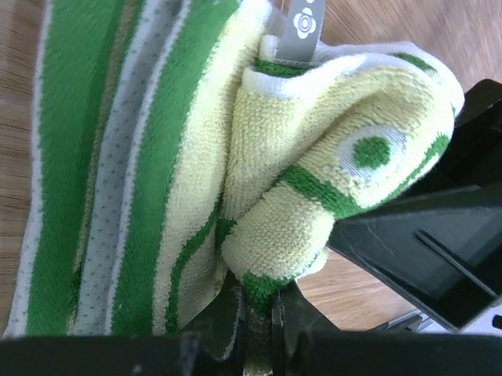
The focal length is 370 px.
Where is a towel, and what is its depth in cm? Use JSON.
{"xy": [195, 157], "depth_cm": 10.9}
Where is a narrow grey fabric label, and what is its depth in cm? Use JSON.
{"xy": [300, 38], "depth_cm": 10.8}
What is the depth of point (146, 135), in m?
0.10
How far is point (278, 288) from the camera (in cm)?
11.3
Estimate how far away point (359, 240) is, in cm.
14.0
